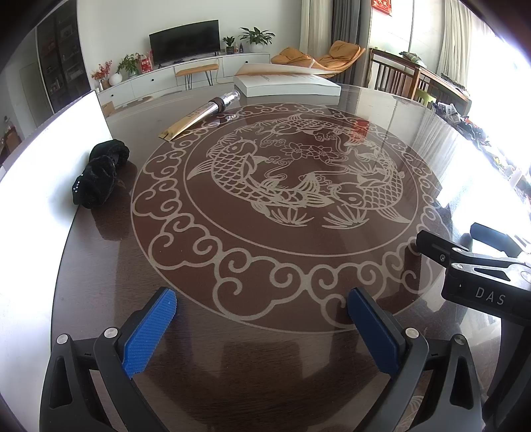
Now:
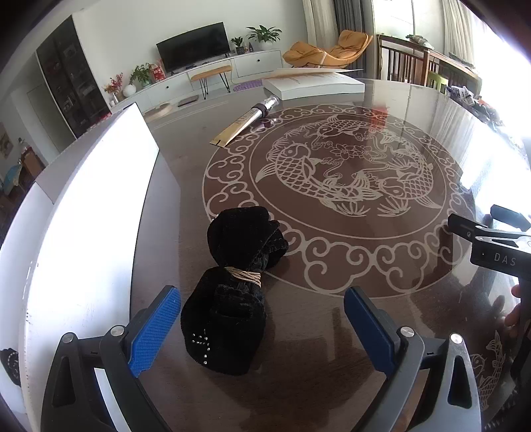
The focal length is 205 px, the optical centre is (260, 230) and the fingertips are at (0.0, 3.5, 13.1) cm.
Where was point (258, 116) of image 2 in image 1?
[213, 110]
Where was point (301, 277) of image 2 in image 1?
[209, 296]
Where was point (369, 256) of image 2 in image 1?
[301, 277]
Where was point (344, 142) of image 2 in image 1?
[300, 141]
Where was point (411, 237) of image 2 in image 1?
[364, 256]
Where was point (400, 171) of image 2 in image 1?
[362, 177]
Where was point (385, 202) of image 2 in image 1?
[335, 211]
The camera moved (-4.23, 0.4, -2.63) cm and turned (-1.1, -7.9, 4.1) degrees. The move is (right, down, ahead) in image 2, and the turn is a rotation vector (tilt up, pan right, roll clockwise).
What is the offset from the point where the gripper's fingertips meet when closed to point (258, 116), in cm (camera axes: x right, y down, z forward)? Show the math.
Same point in image 1: (213, 110)
Lens distortion: too large to triangulate
Estimated depth ~ 28.3 cm
Right of the camera ~ -0.3 cm
Down from the camera ~ -17.8 cm
From the fingertips = (right, down, depth) - fingertips = (-0.3, -17.8, 28.3) - (0.0, 3.5, 13.1) = (-0.3, -21.3, 15.2) cm
Between the fingers? no
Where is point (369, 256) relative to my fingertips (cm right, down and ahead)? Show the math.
Same point in image 1: (301, 277)
Lens distortion: too large to triangulate
Estimated depth ~ 14.5 cm
Right of the camera ~ 8.7 cm
Down from the camera ~ 2.0 cm
From the fingertips = (right, down, depth) - fingertips = (8.7, 2.0, 14.5) - (0.0, 3.5, 13.1) = (8.7, -1.5, 1.4) cm
Between the fingers? no
